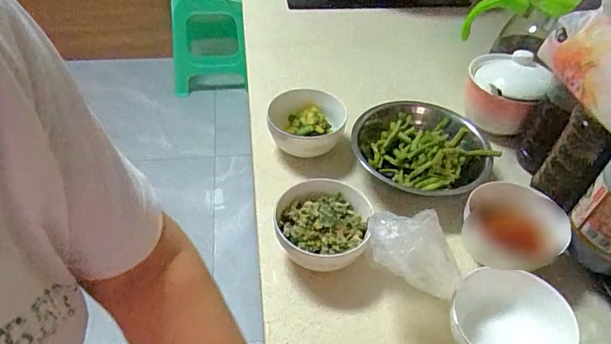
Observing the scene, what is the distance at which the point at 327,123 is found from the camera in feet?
2.19

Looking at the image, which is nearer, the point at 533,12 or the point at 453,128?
the point at 453,128

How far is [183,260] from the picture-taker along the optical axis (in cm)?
32.9

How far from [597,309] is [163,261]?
46.8 cm

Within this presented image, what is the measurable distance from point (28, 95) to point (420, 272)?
0.35 meters

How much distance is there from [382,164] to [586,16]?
29.2 cm

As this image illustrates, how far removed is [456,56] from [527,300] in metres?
0.54

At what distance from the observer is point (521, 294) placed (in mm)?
450

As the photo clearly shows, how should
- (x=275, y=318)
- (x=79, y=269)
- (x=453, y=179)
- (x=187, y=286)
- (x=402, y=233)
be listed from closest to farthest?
1. (x=79, y=269)
2. (x=187, y=286)
3. (x=402, y=233)
4. (x=275, y=318)
5. (x=453, y=179)

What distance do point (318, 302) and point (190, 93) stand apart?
1.79m

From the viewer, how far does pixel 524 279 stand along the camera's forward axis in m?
0.45

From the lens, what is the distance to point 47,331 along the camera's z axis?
0.25m

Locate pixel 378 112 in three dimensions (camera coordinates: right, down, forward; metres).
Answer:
(0.109, -0.089, 0.681)

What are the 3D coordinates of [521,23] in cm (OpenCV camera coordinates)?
(35.2, -24.3, 74.2)

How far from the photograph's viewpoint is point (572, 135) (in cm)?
54.2

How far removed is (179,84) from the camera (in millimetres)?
2133

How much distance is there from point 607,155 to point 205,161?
5.924 feet

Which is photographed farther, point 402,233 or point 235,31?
point 235,31

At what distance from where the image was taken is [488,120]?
2.260 feet

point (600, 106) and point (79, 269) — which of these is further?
point (600, 106)

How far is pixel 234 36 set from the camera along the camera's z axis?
204.7 centimetres

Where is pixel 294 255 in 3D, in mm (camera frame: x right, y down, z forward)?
(-12, 91, 488)

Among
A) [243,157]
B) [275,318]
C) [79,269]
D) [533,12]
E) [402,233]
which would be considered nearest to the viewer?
[79,269]
